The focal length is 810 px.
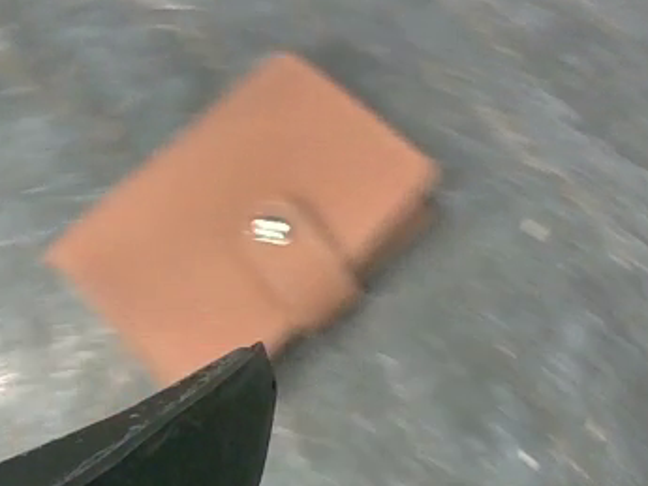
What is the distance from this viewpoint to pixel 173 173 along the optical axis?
0.28 metres

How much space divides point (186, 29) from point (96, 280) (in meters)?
0.11

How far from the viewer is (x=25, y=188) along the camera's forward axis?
1.004ft

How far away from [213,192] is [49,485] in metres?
0.19

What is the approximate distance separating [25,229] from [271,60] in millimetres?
102

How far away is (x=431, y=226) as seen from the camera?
0.28m

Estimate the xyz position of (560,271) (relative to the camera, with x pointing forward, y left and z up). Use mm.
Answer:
(272, -82, -10)

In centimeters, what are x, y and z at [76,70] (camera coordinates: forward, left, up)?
(32.0, 8.6, 6.2)

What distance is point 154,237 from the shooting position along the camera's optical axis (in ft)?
0.89

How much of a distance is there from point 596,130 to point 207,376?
20.6 centimetres

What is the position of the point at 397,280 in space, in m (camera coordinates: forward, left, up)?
(0.279, -0.026, -0.013)

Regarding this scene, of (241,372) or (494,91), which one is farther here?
(494,91)

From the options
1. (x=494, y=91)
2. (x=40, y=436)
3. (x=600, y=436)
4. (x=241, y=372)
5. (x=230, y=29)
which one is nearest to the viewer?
(x=241, y=372)

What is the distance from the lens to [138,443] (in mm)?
103

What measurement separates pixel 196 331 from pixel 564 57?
0.17 meters

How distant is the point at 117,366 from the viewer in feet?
0.92

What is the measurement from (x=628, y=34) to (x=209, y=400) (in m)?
0.24

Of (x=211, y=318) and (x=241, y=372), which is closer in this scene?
(x=241, y=372)

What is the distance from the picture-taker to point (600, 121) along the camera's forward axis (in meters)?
0.29

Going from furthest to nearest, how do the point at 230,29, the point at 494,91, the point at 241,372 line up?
1. the point at 230,29
2. the point at 494,91
3. the point at 241,372

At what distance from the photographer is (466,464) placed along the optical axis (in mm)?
256

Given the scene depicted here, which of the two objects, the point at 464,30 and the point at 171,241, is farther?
the point at 464,30

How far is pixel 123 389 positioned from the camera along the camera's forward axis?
10.96 inches
